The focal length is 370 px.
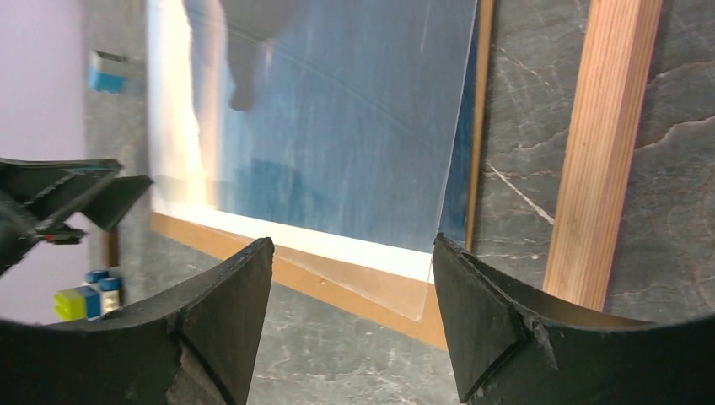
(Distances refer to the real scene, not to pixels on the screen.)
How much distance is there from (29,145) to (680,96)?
847 millimetres

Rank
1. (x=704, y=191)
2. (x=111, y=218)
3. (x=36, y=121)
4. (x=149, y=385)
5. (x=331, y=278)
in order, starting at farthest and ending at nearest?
(x=36, y=121)
(x=111, y=218)
(x=331, y=278)
(x=704, y=191)
(x=149, y=385)

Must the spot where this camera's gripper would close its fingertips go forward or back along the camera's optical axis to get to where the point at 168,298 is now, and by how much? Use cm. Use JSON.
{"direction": "back", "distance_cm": 6.4}

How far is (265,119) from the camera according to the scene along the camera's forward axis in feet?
0.934

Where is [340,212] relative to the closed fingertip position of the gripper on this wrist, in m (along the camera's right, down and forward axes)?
(-0.009, -0.011, 0.089)

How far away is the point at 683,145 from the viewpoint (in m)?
0.132

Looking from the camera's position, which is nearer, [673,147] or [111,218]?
[673,147]

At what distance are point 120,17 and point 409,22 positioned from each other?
48.0cm

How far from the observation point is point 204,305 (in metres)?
0.081

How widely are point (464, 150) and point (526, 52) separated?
0.168ft

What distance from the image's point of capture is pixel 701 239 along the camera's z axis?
13.1 cm

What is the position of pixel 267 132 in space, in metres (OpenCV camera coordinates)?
(-0.068, -0.056, 0.283)

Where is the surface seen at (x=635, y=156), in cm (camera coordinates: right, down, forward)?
(11.0, -1.9, 14.2)

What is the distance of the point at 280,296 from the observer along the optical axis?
0.955 feet

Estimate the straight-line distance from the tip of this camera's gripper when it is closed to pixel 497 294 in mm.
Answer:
73

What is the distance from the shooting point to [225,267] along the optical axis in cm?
10.8

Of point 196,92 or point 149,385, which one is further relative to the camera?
point 196,92

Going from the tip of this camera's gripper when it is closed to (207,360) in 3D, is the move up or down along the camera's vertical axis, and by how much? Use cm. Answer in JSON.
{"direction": "down", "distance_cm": 1.9}

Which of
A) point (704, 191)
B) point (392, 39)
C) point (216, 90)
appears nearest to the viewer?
point (704, 191)

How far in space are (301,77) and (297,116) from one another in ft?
0.088

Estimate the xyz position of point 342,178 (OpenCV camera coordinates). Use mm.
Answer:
(-8, -16, 236)

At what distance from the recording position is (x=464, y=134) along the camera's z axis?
0.597 ft

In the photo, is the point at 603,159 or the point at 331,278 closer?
the point at 603,159

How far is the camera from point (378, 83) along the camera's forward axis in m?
0.214

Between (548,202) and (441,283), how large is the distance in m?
0.069

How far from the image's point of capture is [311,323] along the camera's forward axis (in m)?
0.269

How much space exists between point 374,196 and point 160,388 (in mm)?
167
